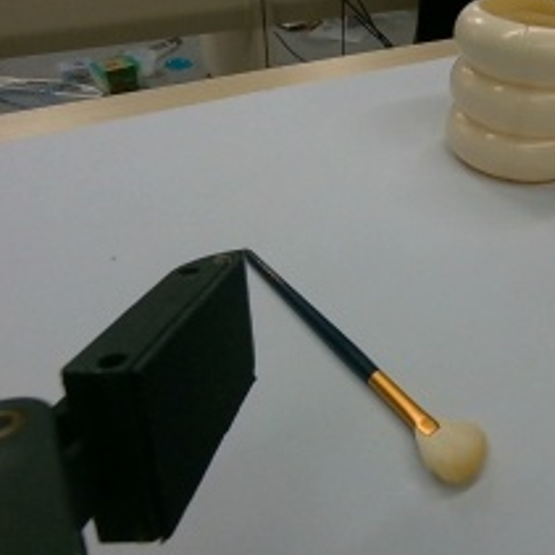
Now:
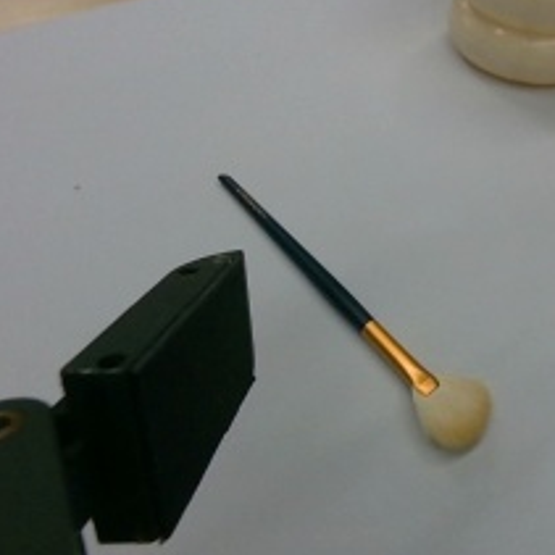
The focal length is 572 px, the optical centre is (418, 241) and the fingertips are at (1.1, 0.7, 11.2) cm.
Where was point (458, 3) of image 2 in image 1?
[454, 114]
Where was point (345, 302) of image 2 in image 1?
[353, 354]
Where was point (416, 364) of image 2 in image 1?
[419, 409]
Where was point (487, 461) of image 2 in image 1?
[488, 495]
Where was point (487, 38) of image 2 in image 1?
[480, 142]
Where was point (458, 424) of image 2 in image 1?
[458, 461]
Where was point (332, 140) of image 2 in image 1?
[341, 222]
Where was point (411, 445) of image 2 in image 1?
[414, 482]
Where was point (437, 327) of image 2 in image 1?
[438, 379]
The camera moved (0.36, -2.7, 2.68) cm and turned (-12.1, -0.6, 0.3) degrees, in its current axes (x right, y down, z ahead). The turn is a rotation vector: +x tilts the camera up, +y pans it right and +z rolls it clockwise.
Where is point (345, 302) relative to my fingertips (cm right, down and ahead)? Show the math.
Same point in image 1: (353, 354)
Lens distortion: small
Without the rotation = (353, 354) rotated by (12.1, 0.6, -0.3) degrees = (361, 232)
Shift in y = 232 - 302 = -70 px
Pixels from centre = 232 - 241 = -9 px
Depth = (focal length * move down - pixels from centre * move ahead) / shift = (572 * (-2.7) - (-9) * 2.68) / (-70) = (-1544.4 - (-24.12)) / (-70) = -1520.28 / (-70) = 21.7 cm
Right of the camera = (x - centre x) * depth / focal length = (345 - 418) * 21.7 / 572 = -2.8 cm
Down from the camera = (y - centre y) * depth / focal length = (302 - 241) * 21.7 / 572 = 2.3 cm
From the fingertips = (right, down, depth) - fingertips = (-2.8, 2.3, 21.7) - (1.1, 0.7, 11.2) = (-3.9, 1.6, 10.5) cm
Between the fingers? no
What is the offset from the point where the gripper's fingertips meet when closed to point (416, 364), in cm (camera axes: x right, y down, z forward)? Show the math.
Same point in image 1: (419, 409)
Lens distortion: small
Without the rotation = (419, 409) rotated by (12.1, 0.6, -0.3) degrees = (425, 284)
Shift in y = 284 - 364 = -80 px
Pixels from centre = 284 - 241 = 43 px
Depth = (focal length * move down - pixels from centre * move ahead) / shift = (572 * (-2.7) - 43 * 2.68) / (-80) = (-1544.4 - 115.24) / (-80) = -1659.64 / (-80) = 20.7 cm
Right of the camera = (x - centre x) * depth / focal length = (416 - 418) * 20.7 / 572 = -0.1 cm
Down from the camera = (y - centre y) * depth / focal length = (364 - 241) * 20.7 / 572 = 4.5 cm
From the fingertips = (right, down, depth) - fingertips = (-0.1, 4.5, 20.7) - (1.1, 0.7, 11.2) = (-1.2, 3.8, 9.5) cm
Between the fingers? no
